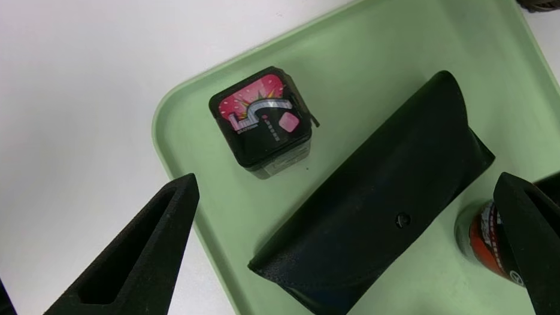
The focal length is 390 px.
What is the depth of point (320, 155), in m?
0.276
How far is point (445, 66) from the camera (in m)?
0.279
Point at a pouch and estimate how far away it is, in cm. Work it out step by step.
Pixel: (374, 206)
Opposite edges: (342, 163), (418, 237)
Apparent size = sqrt((418 - 342)**2 + (237 - 163)**2) = 106 px
True size ~ 6.7 cm
Depth = focal length * true size / apparent size = 390 * 6.7 / 106 = 24.7 cm
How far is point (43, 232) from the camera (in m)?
0.273
